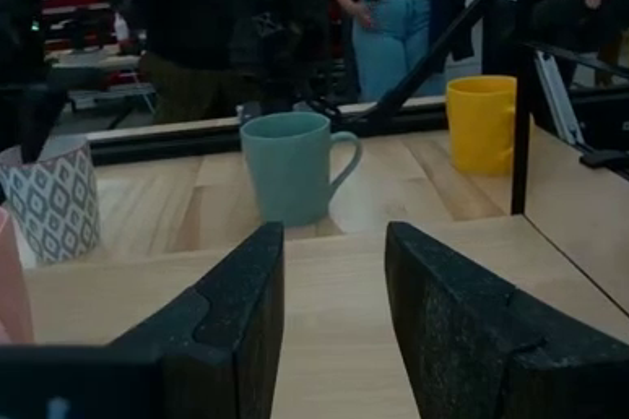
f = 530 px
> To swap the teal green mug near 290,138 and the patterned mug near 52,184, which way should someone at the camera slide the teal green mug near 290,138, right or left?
left
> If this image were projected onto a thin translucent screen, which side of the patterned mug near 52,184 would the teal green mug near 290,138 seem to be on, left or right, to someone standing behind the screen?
left
